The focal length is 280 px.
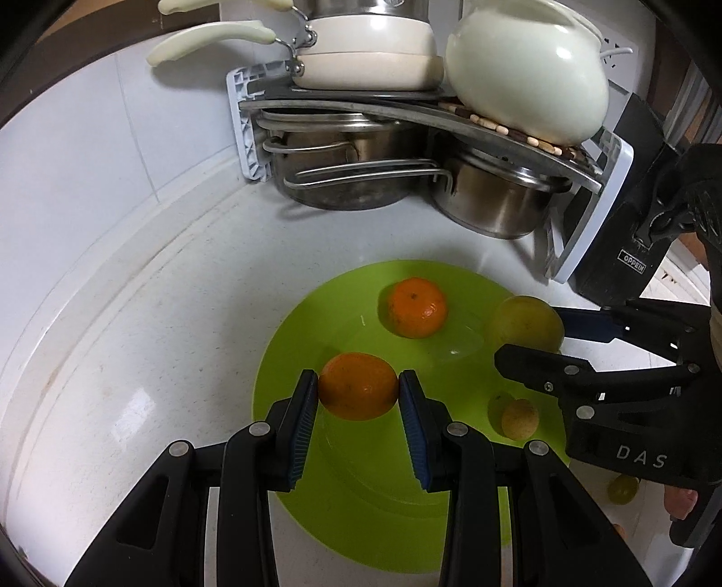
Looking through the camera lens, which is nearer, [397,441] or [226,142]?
[397,441]

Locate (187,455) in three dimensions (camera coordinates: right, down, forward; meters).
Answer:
(-0.049, 0.043, 0.061)

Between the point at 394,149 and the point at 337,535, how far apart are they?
0.311 meters

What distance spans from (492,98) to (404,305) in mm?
174

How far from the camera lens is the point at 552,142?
15.4 cm

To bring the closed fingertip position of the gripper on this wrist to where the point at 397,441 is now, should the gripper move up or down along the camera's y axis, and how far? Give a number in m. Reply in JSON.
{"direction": "down", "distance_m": 0.047}

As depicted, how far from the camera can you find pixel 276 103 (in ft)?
0.709

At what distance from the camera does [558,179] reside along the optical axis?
0.207m

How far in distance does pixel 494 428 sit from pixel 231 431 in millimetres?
174

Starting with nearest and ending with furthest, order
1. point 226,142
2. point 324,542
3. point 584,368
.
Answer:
1. point 584,368
2. point 324,542
3. point 226,142

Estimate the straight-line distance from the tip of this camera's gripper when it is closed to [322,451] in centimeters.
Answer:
5.5

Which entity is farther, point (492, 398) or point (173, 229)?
point (173, 229)

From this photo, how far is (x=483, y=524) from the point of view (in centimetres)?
4.1

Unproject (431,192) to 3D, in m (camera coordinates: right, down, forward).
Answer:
(0.088, -0.138, 0.307)

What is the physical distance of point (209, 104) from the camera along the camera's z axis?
233 millimetres

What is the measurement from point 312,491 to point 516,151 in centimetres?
26.7

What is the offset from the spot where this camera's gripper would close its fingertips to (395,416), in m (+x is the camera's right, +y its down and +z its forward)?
(0.024, 0.035, 0.033)

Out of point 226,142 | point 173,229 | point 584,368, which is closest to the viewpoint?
point 584,368

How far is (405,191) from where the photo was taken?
30.9cm

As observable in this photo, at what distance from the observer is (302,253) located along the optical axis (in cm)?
25.9

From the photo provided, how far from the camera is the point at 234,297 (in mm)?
225

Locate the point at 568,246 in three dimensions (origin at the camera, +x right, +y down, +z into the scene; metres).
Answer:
(0.192, -0.054, 0.196)

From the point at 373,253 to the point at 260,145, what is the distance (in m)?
0.213

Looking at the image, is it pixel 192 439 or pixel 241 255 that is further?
pixel 241 255

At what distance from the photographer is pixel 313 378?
11.3cm

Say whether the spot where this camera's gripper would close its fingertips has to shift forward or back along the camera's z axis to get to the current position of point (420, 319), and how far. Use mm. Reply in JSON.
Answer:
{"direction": "forward", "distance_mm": 45}

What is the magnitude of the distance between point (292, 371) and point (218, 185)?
27.5 centimetres
